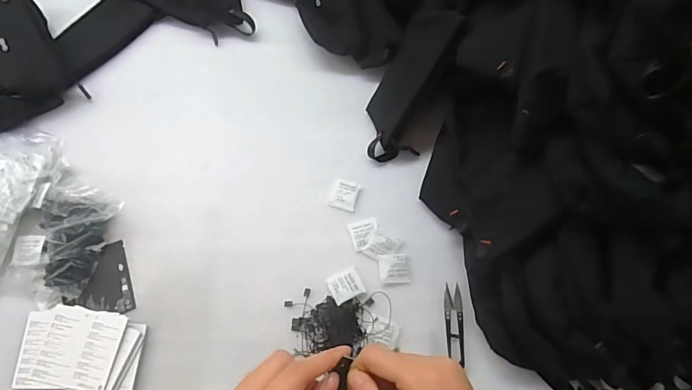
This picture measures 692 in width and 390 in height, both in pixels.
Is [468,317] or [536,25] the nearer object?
[536,25]

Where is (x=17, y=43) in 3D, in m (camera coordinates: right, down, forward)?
(-0.507, -0.234, 0.694)

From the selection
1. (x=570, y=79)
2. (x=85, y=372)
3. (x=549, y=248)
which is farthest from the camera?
(x=85, y=372)

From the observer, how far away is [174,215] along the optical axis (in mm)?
627

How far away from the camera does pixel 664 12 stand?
0.35 meters

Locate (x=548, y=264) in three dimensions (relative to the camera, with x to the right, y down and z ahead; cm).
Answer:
(21.6, 7.4, 48.0)

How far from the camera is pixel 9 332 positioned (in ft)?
1.88

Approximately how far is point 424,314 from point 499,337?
9.4 cm

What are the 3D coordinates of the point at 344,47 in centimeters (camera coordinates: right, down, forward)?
(-0.2, -22.6, 68.9)

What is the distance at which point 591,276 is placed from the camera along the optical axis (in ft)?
1.46

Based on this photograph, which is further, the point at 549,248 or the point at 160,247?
the point at 160,247

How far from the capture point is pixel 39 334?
0.57m

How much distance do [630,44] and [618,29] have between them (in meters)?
0.02

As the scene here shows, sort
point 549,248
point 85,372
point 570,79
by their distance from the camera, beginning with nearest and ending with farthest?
point 570,79 → point 549,248 → point 85,372

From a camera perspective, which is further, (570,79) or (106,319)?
(106,319)

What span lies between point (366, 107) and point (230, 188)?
0.764 feet

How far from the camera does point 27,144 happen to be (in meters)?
0.66

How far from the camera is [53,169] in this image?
2.145 ft

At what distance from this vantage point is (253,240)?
1.996 feet

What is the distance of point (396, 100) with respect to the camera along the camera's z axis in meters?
0.62

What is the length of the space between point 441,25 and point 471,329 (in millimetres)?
380

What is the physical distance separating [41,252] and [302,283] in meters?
0.36

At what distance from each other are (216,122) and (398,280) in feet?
1.20
